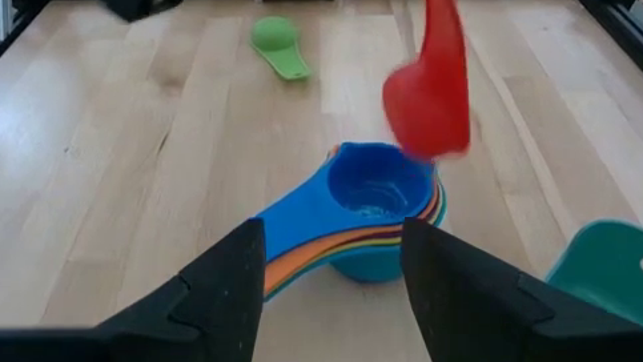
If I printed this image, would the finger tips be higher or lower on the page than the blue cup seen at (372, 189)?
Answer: Lower.
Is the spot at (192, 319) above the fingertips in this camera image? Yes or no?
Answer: No.
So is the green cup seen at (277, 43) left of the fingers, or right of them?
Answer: Left.
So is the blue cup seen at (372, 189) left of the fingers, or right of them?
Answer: Right.
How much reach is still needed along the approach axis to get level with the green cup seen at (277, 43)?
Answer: 40.3cm.
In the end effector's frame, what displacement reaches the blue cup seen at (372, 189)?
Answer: 4.0cm to the right, then 6.3cm down, then 17.5cm forward.
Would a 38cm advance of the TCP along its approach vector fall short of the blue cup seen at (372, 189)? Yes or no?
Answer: No.
